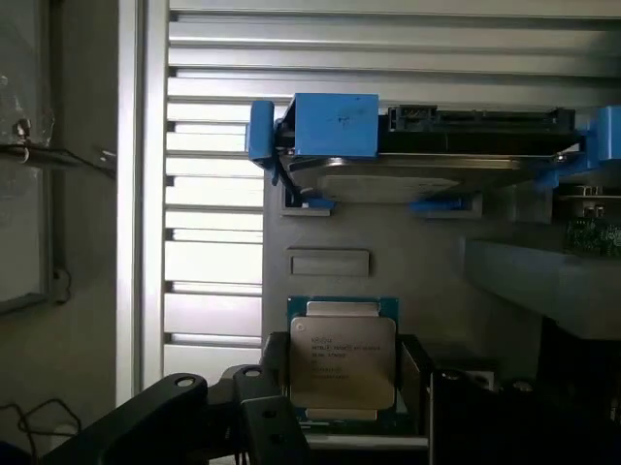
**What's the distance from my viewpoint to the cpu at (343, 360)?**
~5.5 inches

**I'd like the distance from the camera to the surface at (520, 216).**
~10.2 inches

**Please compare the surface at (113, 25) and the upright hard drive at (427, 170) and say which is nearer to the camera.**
the upright hard drive at (427, 170)

